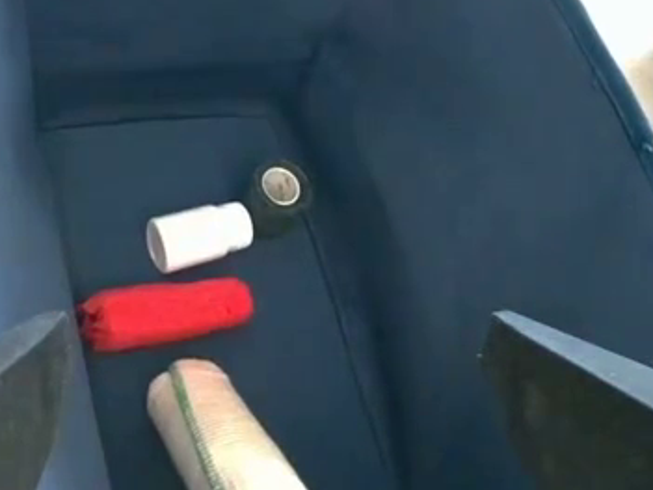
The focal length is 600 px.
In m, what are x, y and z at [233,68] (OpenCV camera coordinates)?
(-0.072, -0.135, 0.458)

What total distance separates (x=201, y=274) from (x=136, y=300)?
66mm

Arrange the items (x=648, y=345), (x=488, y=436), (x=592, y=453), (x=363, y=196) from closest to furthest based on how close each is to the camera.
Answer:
(x=592, y=453)
(x=648, y=345)
(x=488, y=436)
(x=363, y=196)

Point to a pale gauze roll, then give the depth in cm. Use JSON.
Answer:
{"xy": [237, 466], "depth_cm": 32.2}

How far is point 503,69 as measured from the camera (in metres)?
0.369

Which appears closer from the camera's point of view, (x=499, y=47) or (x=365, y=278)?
(x=499, y=47)

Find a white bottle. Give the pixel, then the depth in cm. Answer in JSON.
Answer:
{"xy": [199, 235], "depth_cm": 43.3}

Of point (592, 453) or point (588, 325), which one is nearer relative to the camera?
point (592, 453)

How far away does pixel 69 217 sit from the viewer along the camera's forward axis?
0.418 meters

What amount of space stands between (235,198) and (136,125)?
0.098 meters

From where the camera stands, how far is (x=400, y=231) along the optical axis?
44.5cm

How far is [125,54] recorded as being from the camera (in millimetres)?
399

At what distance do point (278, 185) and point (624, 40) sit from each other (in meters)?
2.396

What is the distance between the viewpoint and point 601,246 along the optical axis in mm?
342

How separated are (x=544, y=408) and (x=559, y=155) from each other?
0.284 m

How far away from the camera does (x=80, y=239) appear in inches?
16.42

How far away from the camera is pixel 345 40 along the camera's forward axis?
453mm

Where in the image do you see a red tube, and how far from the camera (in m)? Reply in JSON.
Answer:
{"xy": [168, 313], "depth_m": 0.404}

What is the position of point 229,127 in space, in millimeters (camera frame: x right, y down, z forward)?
(-82, -98, 503)

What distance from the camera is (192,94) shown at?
1.541 ft
